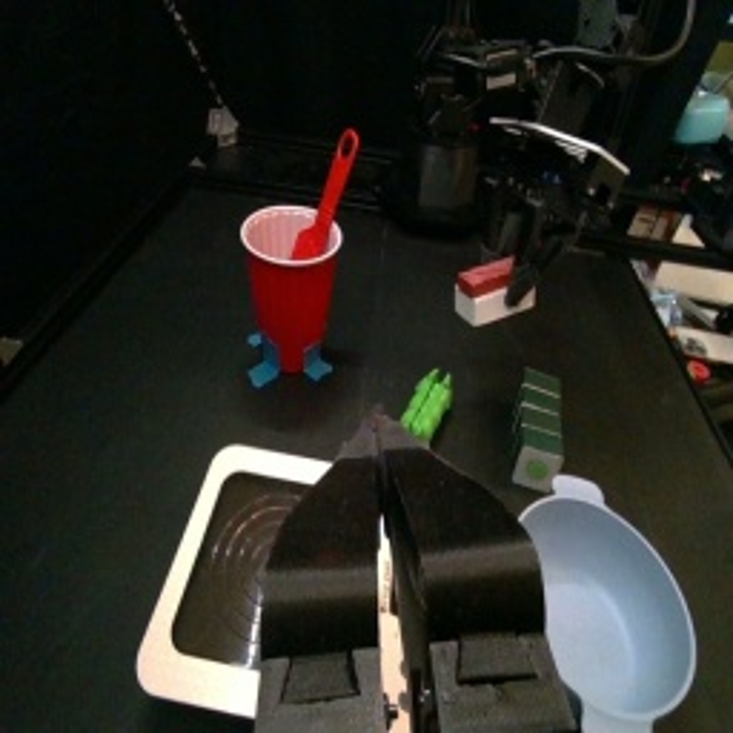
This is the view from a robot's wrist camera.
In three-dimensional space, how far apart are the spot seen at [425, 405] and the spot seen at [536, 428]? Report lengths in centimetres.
10.7
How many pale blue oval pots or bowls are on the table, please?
Just one.
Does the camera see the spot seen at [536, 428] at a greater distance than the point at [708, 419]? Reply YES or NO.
NO
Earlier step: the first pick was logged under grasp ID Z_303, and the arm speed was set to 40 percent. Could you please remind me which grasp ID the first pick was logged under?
Z_303
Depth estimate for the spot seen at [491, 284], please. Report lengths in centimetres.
39.4
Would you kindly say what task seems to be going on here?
It looks like robot arms are handling toy food and kitchen items on a dark tabletop.
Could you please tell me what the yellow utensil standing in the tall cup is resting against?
The utensil in the cup is actually red, and it leans against the cup's rim.
